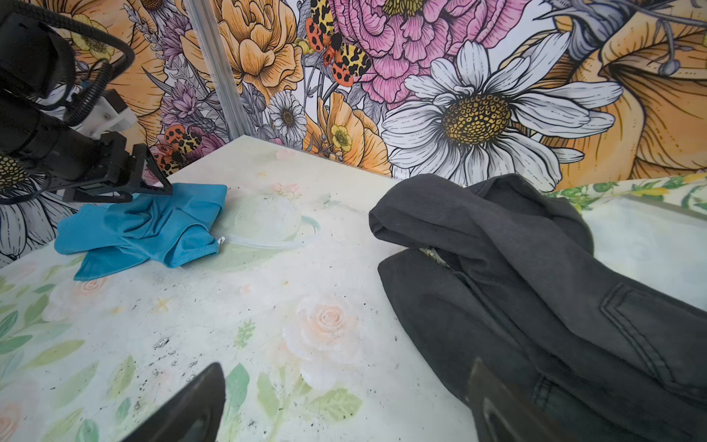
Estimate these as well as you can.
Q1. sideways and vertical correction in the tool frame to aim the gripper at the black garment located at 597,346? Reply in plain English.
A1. To line the gripper up with the black garment located at 597,346 in its own frame, it should move 19.9 cm to the right and 7.2 cm down.

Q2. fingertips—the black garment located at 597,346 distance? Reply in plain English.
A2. The black garment located at 597,346 is located 22.3 cm from the end effector's fingertips.

